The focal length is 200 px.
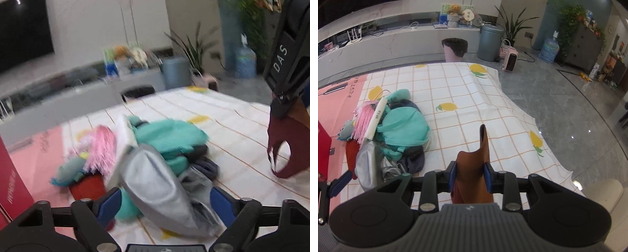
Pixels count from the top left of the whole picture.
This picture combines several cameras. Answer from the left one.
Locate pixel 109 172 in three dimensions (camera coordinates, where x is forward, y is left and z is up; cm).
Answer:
(21.2, 5.1, -5.1)

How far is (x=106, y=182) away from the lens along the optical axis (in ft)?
0.692

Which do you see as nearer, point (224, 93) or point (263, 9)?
point (224, 93)

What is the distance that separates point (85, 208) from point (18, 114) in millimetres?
1655

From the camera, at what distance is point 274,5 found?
7.178 feet

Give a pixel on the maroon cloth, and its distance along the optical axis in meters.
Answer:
(295,146), 0.154 meters

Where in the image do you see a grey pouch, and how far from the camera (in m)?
[162, 192], 0.141 m

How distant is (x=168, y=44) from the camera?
6.464 feet

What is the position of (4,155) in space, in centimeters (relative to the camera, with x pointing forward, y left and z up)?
(18.0, 17.6, -2.9)

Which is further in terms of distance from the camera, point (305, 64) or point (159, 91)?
point (159, 91)

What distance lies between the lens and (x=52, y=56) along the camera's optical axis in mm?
1516

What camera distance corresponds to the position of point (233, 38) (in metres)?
2.283

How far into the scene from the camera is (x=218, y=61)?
232.1cm

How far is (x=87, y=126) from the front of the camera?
420 millimetres

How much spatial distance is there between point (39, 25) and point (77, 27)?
0.359 meters

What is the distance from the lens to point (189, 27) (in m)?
2.002

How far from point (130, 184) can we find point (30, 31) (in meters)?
1.743

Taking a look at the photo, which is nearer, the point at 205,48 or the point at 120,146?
the point at 120,146

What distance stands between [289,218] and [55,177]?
0.242 metres
